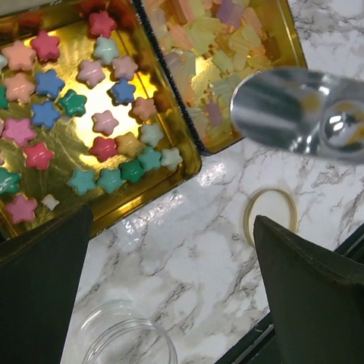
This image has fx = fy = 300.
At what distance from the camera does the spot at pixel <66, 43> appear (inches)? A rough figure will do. 10
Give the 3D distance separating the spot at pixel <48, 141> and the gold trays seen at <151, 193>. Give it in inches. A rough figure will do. 4
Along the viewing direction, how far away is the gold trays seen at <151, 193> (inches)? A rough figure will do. 11
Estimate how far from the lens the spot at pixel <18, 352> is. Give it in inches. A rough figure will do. 3
